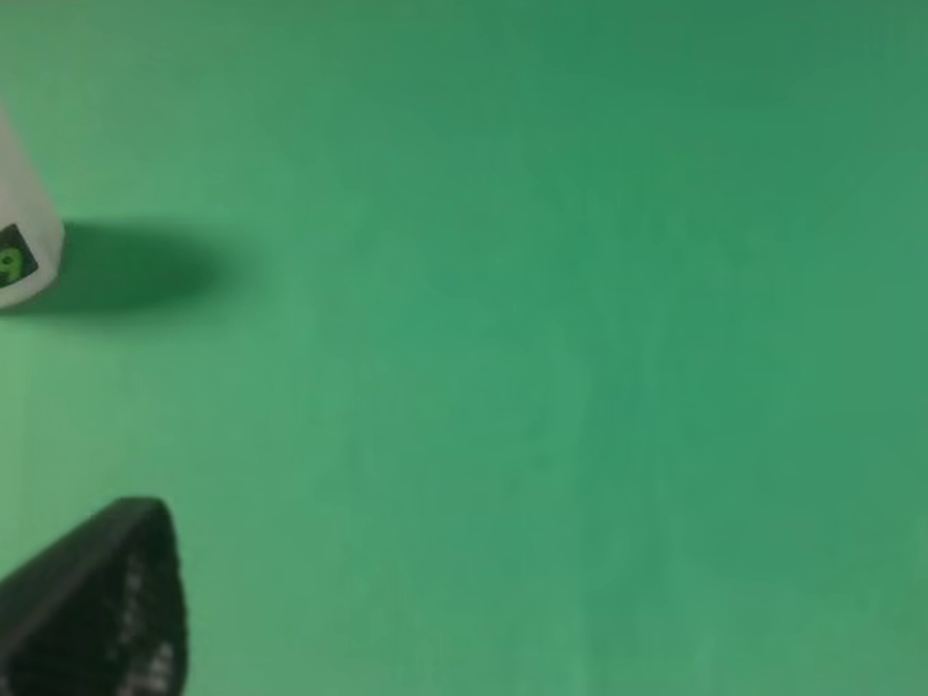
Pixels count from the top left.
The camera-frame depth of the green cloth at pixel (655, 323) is 19 in.
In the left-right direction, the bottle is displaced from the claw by 9 in to the left.
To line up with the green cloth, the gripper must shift right.
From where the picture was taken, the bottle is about 18 in away.
